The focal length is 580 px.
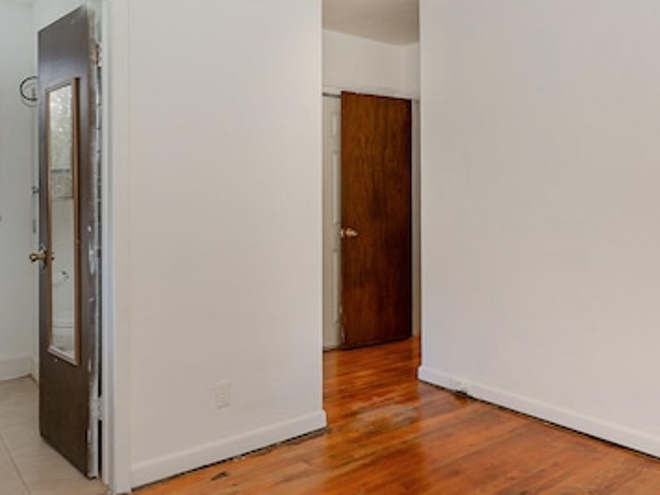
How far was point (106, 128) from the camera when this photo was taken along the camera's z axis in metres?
2.47

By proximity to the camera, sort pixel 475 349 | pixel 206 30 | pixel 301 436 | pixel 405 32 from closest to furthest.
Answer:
pixel 206 30 < pixel 301 436 < pixel 475 349 < pixel 405 32

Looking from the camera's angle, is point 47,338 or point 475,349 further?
point 475,349

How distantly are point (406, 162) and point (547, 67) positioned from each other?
6.95 ft

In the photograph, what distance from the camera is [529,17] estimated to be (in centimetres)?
341

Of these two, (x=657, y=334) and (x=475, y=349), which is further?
(x=475, y=349)

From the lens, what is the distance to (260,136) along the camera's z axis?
9.77ft

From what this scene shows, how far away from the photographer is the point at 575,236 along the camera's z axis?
130 inches

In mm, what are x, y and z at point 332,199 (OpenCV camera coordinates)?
(18, -427, 5022)

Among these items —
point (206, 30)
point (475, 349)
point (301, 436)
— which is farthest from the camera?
point (475, 349)

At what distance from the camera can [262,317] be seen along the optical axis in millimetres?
3056

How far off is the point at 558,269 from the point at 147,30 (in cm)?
254

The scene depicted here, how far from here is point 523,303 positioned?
11.7 feet

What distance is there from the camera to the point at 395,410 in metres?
3.60

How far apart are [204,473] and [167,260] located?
1.02m

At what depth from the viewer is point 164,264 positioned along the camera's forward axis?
266 cm

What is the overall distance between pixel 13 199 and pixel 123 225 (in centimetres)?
215

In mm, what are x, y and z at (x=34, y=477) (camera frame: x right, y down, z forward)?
(-1366, 1054, 2699)

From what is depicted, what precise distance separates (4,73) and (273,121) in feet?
7.61

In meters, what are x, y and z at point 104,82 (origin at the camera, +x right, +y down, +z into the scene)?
(-0.99, -0.73, 2.48)

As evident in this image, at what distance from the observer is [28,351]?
424cm

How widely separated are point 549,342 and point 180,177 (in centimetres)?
229

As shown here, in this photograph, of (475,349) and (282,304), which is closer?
(282,304)
